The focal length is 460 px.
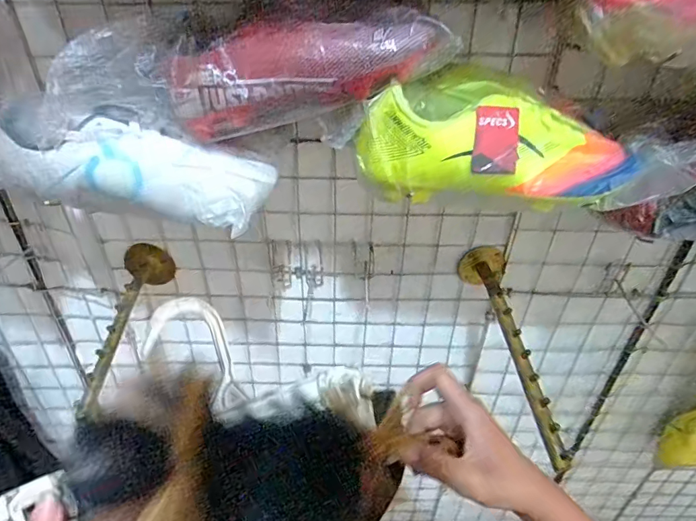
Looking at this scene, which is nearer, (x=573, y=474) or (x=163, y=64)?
(x=163, y=64)

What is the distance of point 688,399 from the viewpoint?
84.0cm

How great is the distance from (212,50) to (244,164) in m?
0.103

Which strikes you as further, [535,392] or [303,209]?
[303,209]

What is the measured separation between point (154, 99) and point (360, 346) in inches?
20.83

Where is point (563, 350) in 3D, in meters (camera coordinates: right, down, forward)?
(0.370, 0.154, 0.801)

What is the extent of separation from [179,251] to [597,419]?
84.3 cm

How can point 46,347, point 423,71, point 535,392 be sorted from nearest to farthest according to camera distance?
point 423,71 → point 535,392 → point 46,347

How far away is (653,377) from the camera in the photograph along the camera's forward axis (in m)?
0.833

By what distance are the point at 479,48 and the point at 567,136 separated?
0.171 m

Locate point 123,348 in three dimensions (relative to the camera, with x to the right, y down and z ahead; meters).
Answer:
(-0.392, 0.154, 0.788)

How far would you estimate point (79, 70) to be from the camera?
0.368 meters

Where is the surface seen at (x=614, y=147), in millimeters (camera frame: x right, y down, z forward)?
(242, -103, 423)

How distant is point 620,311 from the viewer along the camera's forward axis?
0.739m

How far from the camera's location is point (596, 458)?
1.011 m

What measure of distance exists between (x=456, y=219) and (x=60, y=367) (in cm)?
75.0

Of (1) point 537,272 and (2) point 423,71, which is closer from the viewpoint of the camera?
(2) point 423,71

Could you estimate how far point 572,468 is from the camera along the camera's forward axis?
104.0 centimetres

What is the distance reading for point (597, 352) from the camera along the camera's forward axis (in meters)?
0.804

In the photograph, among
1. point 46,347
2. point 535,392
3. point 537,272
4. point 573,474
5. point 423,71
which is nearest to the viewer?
point 423,71

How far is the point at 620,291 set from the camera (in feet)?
2.343

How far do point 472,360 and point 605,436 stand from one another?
0.385m

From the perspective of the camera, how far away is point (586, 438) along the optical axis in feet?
3.167
